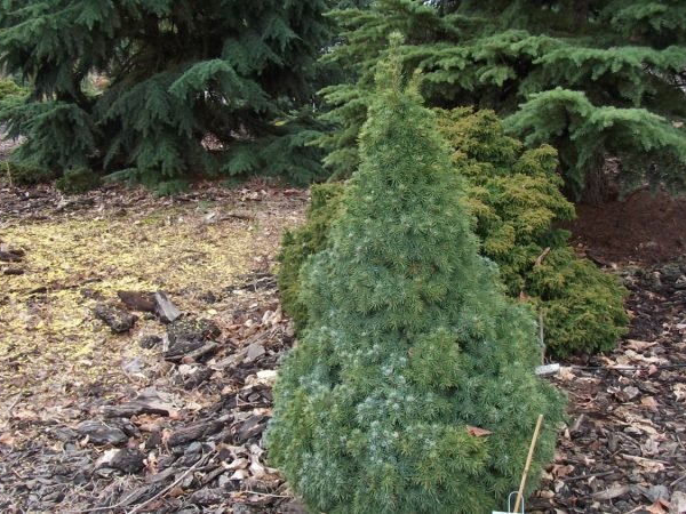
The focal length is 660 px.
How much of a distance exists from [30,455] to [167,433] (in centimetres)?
59

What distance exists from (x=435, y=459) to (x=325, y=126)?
20.8 feet

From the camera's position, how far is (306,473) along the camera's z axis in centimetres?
197

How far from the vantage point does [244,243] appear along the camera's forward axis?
538 cm

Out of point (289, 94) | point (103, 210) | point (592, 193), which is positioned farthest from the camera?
point (289, 94)

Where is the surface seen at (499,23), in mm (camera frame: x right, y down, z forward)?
(1062, -1591, 4452)

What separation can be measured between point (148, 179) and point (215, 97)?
1177mm

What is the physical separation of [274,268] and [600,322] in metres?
2.35

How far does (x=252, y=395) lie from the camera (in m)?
3.23

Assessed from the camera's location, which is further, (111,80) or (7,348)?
(111,80)

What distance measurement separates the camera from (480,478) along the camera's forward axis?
1.94m

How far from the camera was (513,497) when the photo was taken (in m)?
1.99

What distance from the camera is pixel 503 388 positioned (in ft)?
6.51

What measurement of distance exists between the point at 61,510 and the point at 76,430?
554 millimetres

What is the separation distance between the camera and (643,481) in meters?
2.46

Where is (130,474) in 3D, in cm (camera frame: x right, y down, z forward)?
(-88, 91, 273)

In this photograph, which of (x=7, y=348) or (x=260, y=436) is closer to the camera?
(x=260, y=436)

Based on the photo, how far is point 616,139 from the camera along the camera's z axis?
379cm

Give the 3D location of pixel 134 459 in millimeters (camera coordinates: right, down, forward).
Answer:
(-887, 863, 2795)

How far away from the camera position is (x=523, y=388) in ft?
6.55

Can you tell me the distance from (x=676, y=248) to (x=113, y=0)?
5528 mm

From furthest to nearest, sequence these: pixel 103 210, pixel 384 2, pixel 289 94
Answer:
pixel 289 94
pixel 103 210
pixel 384 2

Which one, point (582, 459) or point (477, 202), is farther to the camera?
point (477, 202)
